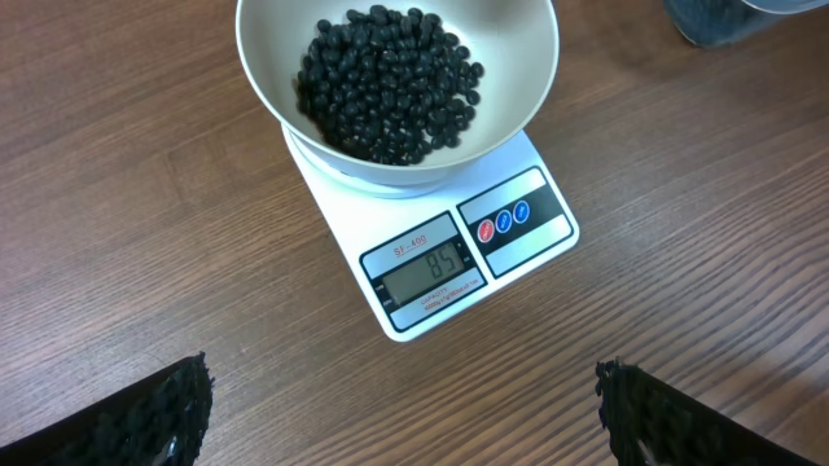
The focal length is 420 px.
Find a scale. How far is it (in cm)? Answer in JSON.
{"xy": [442, 240], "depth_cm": 27.6}
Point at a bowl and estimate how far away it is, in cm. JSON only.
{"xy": [505, 27], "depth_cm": 26.3}
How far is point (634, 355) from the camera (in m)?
0.291
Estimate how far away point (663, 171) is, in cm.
32.9
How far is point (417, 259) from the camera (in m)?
0.272
